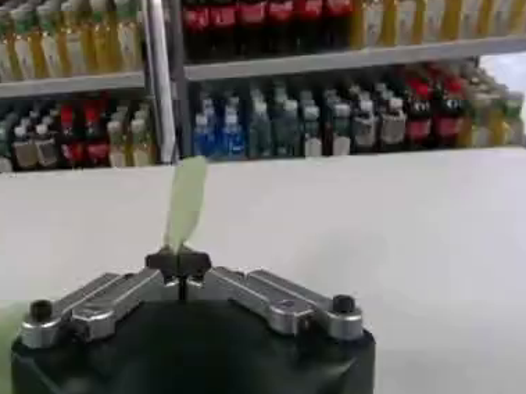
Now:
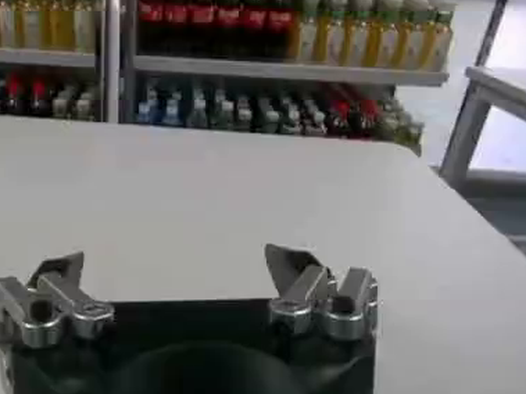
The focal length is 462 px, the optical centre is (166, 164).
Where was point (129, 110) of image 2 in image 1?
[186, 124]
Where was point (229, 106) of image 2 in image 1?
[293, 105]
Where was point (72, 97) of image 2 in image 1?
[126, 118]
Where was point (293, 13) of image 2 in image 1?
out of view
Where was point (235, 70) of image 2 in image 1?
[294, 66]
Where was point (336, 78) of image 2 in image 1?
[412, 58]
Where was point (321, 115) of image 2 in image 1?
[398, 101]
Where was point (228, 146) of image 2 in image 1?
[310, 174]
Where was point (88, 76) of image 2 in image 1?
[140, 94]
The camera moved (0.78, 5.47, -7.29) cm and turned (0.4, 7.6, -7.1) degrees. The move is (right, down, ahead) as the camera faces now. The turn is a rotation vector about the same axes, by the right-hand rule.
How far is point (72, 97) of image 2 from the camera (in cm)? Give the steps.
Same point in image 1: (126, 118)
Lens distortion: small
With the camera's turn undone = (126, 118) rotated by (-0.4, -7.6, 7.1) degrees = (69, 112)
Parallax in y = 112 - 97 = 15 px
Pixels from centre = 112 - 164 = -52 px
Depth = (focal length × move down - pixels from centre × move ahead) / parallax = (462 × 5.47 - (-52) × (-7.29)) / 15 = (2527.14 - 379.08) / 15 = 2148.06 / 15 = 143.2 cm
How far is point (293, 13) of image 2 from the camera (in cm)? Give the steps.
Same point in image 1: out of view, so can't triangulate
Depth ≈ 127.2 cm
